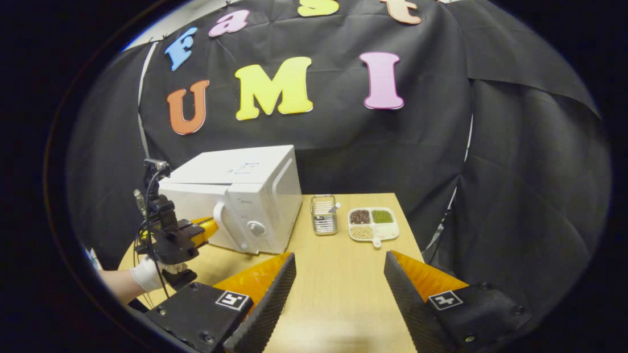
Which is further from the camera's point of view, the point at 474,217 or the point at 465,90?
the point at 474,217

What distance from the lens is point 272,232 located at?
0.42 m

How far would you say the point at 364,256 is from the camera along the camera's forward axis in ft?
1.45

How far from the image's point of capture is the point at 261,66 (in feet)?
2.19

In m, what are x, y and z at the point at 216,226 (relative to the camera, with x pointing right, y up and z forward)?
(-0.226, -0.124, 0.357)

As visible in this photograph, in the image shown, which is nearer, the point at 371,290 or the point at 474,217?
the point at 371,290

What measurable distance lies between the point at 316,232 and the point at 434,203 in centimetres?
70.2

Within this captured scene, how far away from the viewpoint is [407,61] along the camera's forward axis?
538 mm

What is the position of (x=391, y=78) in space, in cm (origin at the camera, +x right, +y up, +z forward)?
(30.2, 46.6, 59.6)

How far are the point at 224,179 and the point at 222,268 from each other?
0.952ft

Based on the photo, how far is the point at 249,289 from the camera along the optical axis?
82mm

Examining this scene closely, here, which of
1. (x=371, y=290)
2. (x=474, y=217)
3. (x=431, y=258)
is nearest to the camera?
(x=371, y=290)

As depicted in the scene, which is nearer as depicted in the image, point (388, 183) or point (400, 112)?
point (400, 112)

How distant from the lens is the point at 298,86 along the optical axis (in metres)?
0.70

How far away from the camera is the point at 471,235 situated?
1.955 ft

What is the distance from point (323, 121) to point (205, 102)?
625mm

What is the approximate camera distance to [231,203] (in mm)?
383

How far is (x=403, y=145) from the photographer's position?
2.365 feet

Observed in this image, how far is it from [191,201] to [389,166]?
782 millimetres

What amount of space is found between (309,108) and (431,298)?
79.2 centimetres

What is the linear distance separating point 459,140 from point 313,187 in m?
0.77

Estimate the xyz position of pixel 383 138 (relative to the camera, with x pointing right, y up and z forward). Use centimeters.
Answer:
(29.1, 18.9, 72.4)

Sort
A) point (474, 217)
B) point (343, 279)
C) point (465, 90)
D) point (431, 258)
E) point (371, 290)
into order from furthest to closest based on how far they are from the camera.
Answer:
1. point (431, 258)
2. point (474, 217)
3. point (465, 90)
4. point (343, 279)
5. point (371, 290)
